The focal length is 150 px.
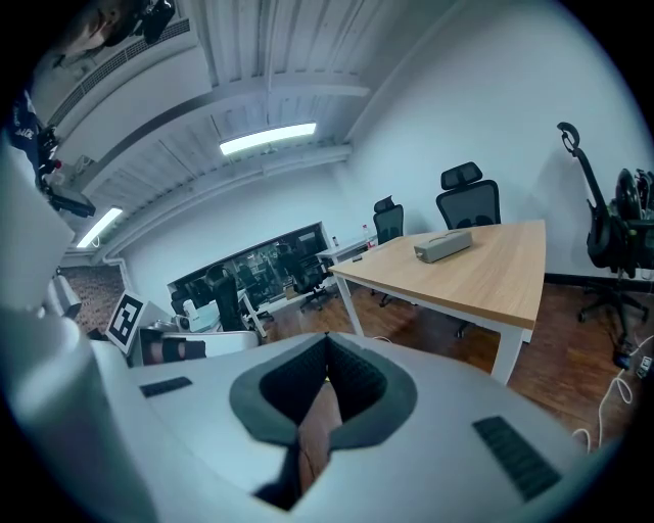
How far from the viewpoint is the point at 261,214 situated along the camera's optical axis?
2.853 meters

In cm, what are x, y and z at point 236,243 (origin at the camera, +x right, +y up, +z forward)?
(-175.7, 30.0, 276.7)

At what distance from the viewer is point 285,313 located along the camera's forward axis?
2652 mm

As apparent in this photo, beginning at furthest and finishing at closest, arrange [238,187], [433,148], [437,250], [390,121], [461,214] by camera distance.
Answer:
1. [238,187]
2. [390,121]
3. [433,148]
4. [461,214]
5. [437,250]

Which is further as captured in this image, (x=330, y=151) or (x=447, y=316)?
(x=330, y=151)

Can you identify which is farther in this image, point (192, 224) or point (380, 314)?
point (192, 224)

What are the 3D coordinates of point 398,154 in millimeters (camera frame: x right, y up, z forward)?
(977, 1428, 1773)

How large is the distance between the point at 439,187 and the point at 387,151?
0.940m

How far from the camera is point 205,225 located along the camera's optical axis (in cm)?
255.8

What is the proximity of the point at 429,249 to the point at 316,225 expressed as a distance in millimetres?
2835

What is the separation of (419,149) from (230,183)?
2836 mm

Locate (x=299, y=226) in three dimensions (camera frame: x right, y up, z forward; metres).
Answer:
(-0.543, 0.667, 3.084)

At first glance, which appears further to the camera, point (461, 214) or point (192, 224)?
point (192, 224)

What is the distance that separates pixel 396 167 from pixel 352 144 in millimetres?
1151

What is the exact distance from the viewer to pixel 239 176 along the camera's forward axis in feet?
7.017

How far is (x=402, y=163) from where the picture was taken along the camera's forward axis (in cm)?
179.5

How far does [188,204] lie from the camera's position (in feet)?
6.726

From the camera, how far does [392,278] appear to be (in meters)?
0.593

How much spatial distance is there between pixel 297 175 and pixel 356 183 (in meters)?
1.219

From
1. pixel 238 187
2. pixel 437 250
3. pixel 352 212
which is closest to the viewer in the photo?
pixel 437 250

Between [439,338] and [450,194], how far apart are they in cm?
117.0

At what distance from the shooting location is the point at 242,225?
9.103 ft

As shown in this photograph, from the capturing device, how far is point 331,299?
100.26 inches
